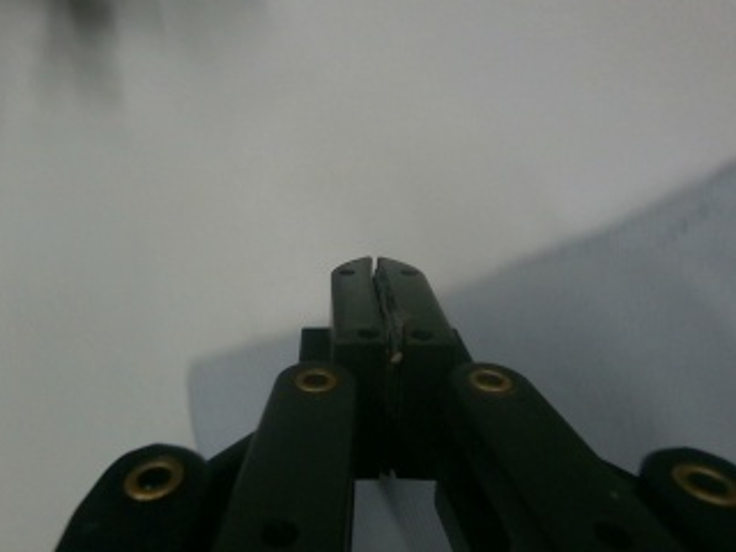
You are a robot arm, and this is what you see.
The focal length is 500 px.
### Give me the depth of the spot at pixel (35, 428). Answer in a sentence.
The distance between the camera and the spot at pixel (35, 428) comes out to 15.7 cm.

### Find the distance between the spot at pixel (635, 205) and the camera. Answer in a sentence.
Looking through the camera, the spot at pixel (635, 205) is about 19.7 cm away.

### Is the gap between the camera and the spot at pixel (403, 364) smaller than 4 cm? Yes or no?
No.

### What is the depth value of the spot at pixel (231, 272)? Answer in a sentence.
In this image, the depth of the spot at pixel (231, 272) is roughly 18.9 cm.

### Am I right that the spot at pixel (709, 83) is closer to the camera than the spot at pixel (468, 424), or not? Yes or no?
No.

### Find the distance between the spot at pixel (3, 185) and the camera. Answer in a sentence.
The range from the camera to the spot at pixel (3, 185) is 20.6 cm.

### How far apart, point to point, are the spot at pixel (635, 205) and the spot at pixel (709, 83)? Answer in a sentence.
The estimated distance from the spot at pixel (709, 83) to the spot at pixel (635, 205) is 10.1 cm.

